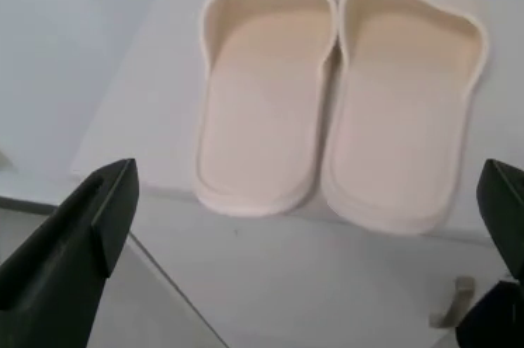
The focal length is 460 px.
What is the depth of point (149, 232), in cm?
35.3
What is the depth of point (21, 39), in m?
0.674
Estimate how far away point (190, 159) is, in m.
0.306
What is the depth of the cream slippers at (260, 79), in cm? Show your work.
Real size ≈ 8.9 cm
Edge pixels: (205, 74), (329, 86)
Apparent size = √((329 - 205)² + (86 - 74)²) = 125 px
Distance = focal length × real size / apparent size = 460 × 8.9 / 125 = 32.8 cm
